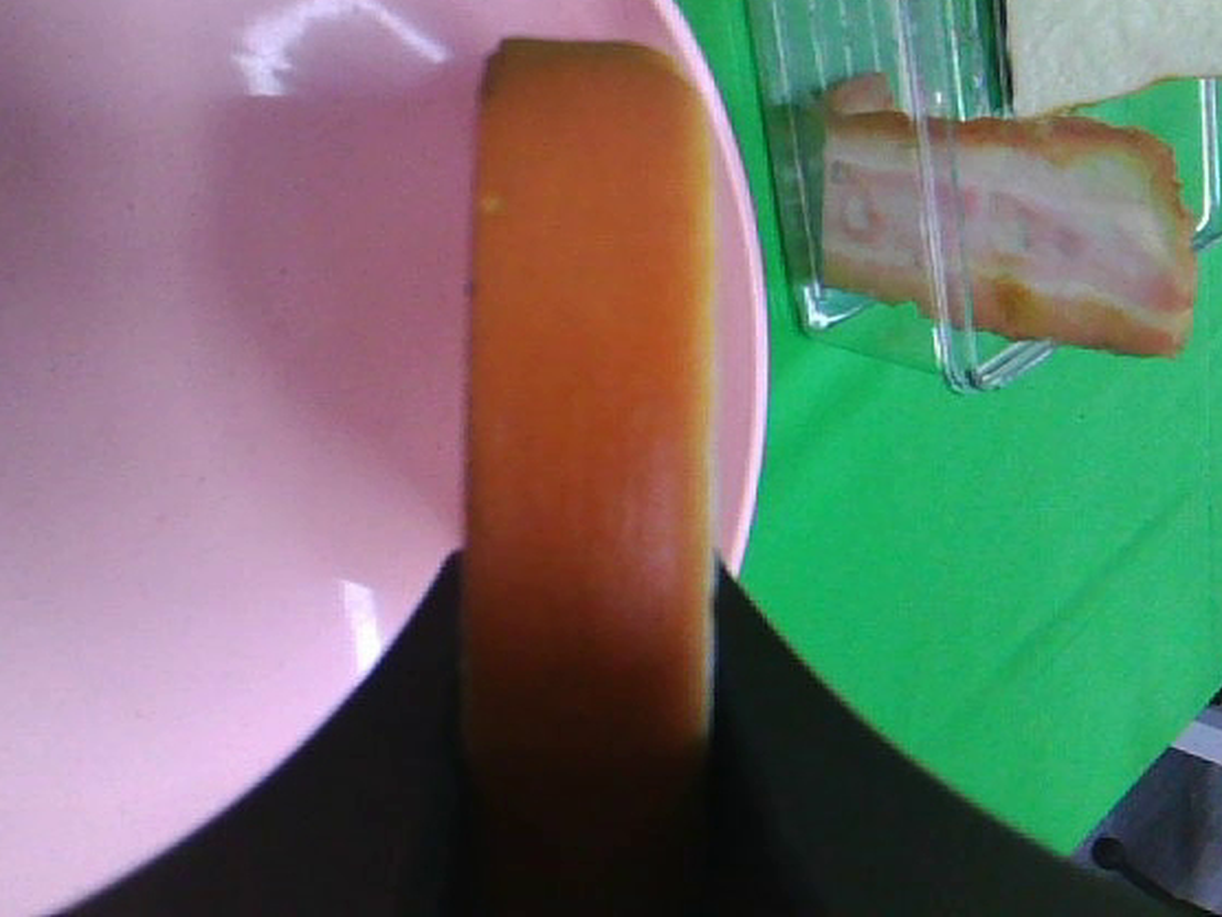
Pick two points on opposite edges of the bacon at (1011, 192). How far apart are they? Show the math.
Actual size ≈ 4.3 cm
Edges: (984, 327), (1027, 118)
Size in the image = sqrt((1027 - 984)^2 + (327 - 118)^2) = 213 px
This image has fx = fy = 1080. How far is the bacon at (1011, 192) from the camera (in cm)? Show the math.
Depth = focal length * actual size / size in the image = 1080 * 4.3 / 213 = 21.8 cm
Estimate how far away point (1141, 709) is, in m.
0.425
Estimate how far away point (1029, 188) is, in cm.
20.5
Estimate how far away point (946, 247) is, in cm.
22.2
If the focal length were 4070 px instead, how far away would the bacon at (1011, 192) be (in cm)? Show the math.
Depth = focal length * actual size / size in the image = 4070 * 4.3 / 213 = 82.2 cm
